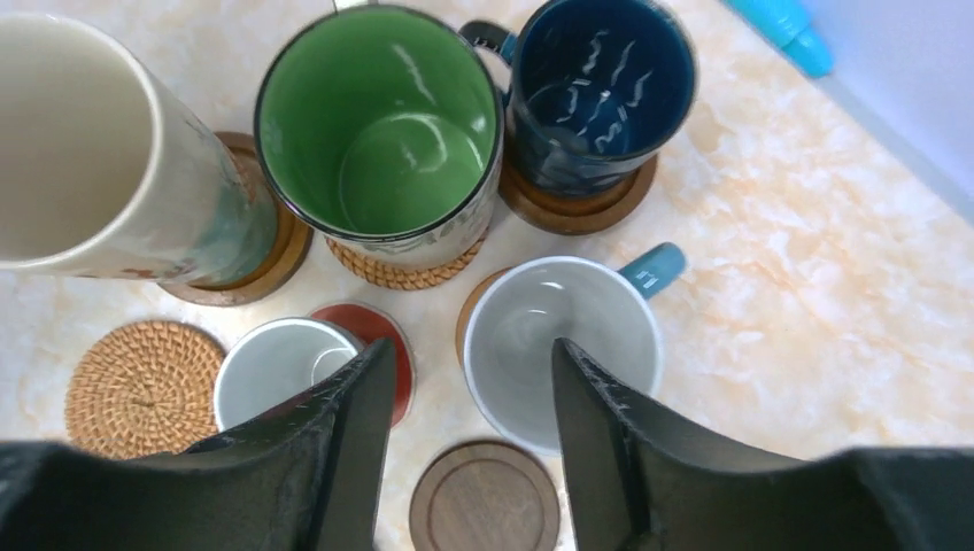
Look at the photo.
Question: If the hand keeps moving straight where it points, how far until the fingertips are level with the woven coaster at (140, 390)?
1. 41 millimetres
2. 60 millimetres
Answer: 2.

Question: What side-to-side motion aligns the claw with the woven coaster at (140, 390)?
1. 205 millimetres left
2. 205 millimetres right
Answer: 1.

